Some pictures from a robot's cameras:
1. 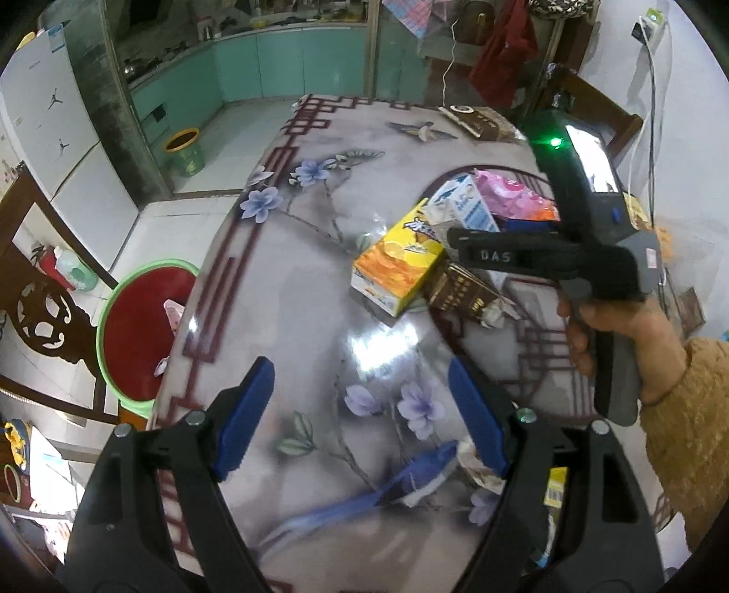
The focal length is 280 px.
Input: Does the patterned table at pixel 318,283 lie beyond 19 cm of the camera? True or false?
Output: true
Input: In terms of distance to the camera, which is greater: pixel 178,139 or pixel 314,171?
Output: pixel 178,139
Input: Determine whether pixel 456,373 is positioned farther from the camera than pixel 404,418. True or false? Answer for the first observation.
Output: false
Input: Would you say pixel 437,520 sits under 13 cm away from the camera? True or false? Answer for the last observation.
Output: false
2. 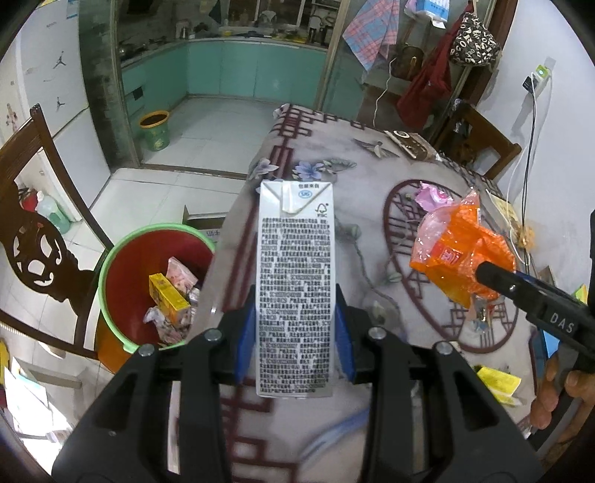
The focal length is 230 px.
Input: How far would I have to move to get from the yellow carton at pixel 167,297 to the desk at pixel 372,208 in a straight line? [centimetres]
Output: 43.8 cm
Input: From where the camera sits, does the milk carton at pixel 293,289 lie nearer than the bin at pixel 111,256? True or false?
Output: true
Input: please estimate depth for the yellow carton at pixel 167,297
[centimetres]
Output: 40.3 cm
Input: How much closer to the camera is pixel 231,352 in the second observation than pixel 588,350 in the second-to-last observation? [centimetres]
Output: 7.5 cm
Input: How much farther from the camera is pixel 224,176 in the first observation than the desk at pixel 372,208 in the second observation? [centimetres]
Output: 109.3 cm
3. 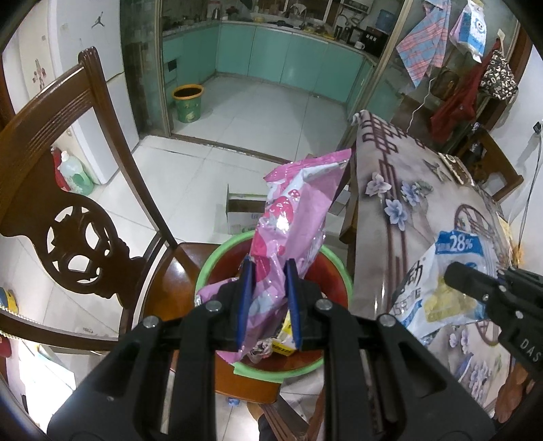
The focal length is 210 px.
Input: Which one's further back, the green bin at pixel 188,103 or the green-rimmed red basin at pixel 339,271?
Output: the green bin
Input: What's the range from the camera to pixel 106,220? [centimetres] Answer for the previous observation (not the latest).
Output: 107.4 cm
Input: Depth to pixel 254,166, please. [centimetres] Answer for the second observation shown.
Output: 43.7 cm
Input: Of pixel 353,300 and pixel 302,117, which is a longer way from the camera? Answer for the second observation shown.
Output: pixel 302,117
